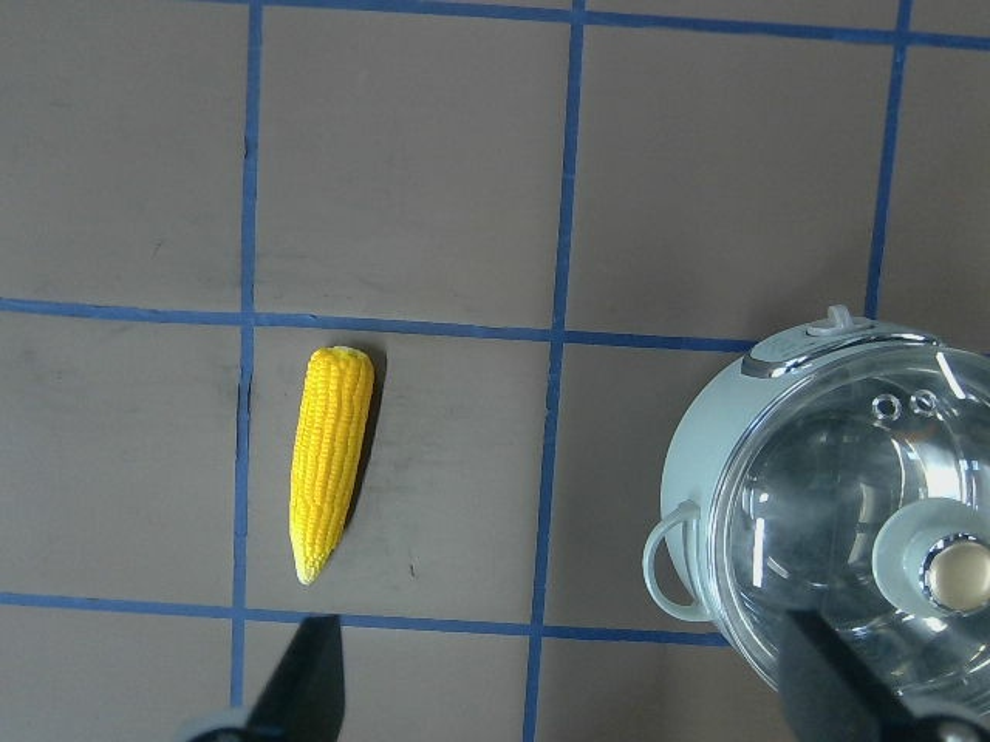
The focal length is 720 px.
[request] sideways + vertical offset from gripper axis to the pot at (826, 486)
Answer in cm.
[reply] 20.5 to the right; 5.1 down
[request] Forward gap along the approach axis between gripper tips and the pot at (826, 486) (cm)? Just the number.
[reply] 31.0
